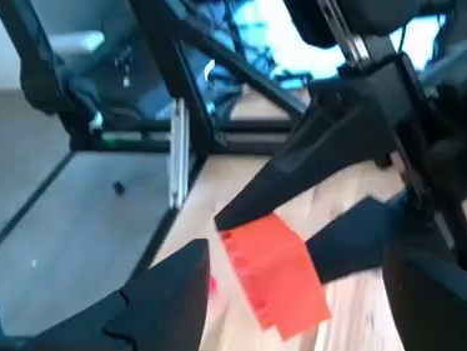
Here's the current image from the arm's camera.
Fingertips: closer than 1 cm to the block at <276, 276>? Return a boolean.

false

